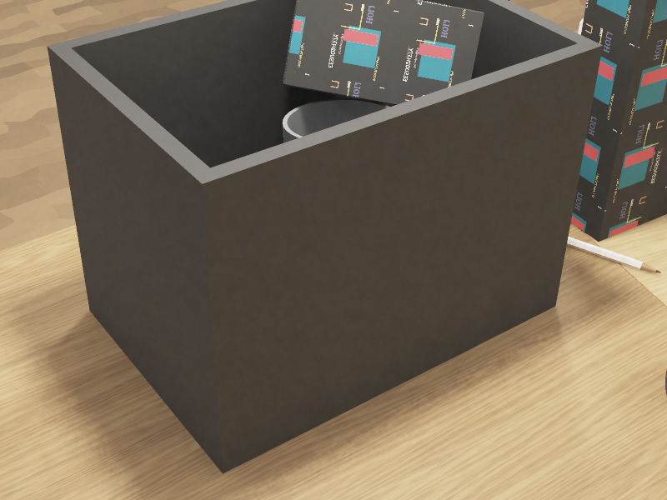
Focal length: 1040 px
(1) What is the true 3D distance from the box located at <381, 47> to the surface at <614, 21>?
Solution: ~0.205 m
(2) Is the surface at <518, 292> located more distant from the camera compared to the surface at <248, 354>?
Solution: yes
(3) closest to cam between the box located at <381, 47> and the surface at <26, 76>?
Solution: the box located at <381, 47>
(4) Camera-to-surface at <126, 301> range?
Solution: ~0.710 m
(5) Find the real distance, not the image one, between the surface at <26, 76> and the surface at <126, 301>.
Solution: ~2.031 m
